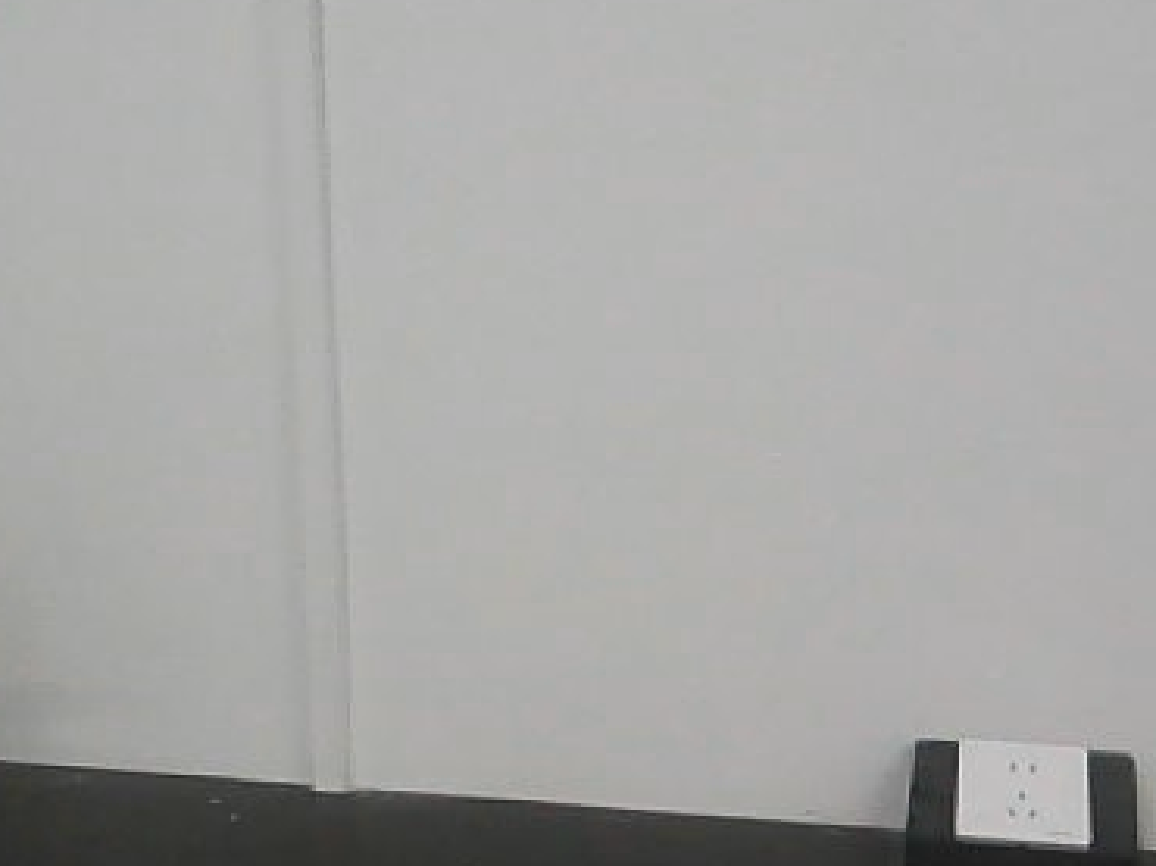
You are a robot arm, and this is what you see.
[request] Would the white wall socket appear on the right or left if this photo were shown mirrored?
[reply] left
[request] If one arm comes in from the left edge of the photo and another from the right, which arm is farther from the white wall socket, right or left?
[reply] left
